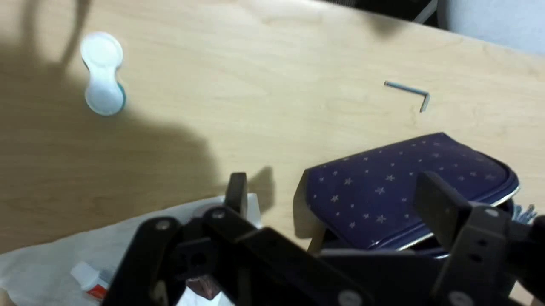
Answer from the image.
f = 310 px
Depth comparison of point 478,22 and point 34,50: the farther is point 478,22.
Seen from the camera, point 189,49 lies at a depth of 282 mm.
The distance between the lens and point 379,192 is 292 mm.
From where the picture was taken, point 400,48 is about 323 mm away.
Point 306,81 has a depth from the camera of 315 mm.
